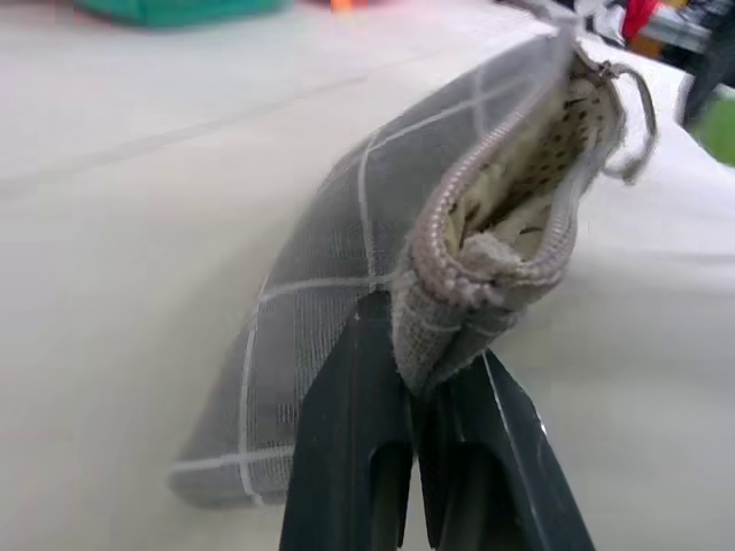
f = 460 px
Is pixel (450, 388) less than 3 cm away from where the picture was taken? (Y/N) N
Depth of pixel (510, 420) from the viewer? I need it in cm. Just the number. 6.0
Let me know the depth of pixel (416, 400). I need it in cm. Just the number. 6.6
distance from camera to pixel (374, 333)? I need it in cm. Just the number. 7.0
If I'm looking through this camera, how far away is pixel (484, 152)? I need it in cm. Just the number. 8.0
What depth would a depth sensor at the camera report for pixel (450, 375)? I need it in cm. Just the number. 6.4
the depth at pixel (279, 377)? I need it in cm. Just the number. 9.8
